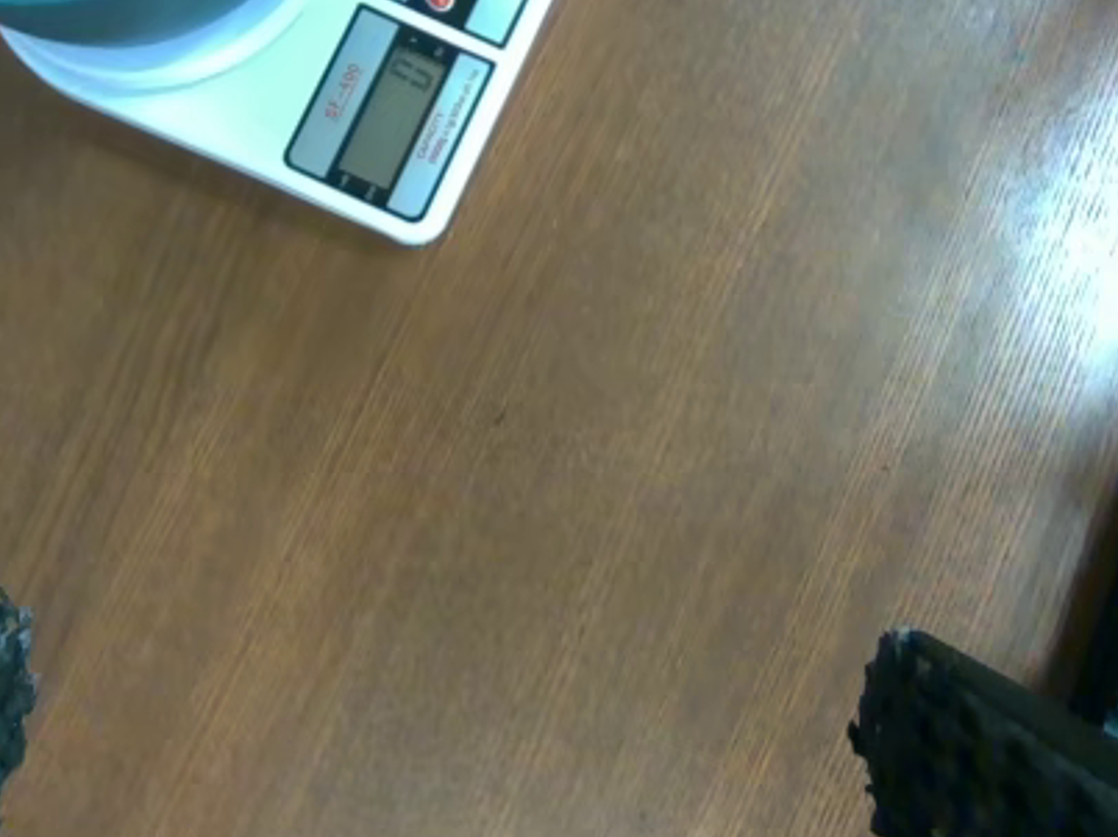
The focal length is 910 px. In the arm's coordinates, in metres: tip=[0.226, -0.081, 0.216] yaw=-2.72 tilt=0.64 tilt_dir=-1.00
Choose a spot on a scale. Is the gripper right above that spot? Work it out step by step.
Scale: at (337, 87)
Where the gripper would land: (528, 559)
Error right in the picture ≈ -0.068 m
Error up in the picture ≈ 0.169 m
Picture right, in the arm's axes = (cos(yaw), sin(yaw)) = (cos(-2.72), sin(-2.72)) = (-0.912, -0.409)
Picture up, in the arm's axes = (-sin(yaw), cos(yaw)) = (0.409, -0.912)
Move = error right * picture right + error up * picture up = -0.068 * (-0.912, -0.409) + 0.169 * (0.409, -0.912) = (0.131, -0.126) m
Goal = tip + move = (0.226, -0.081) + (0.131, -0.126) = (0.357, -0.207) m
Distance to move = sqrt(0.131^2 + (-0.126)^2) = 0.182 m
Lined up (within 0.02 m)? 0.182 >= 0.02, so no
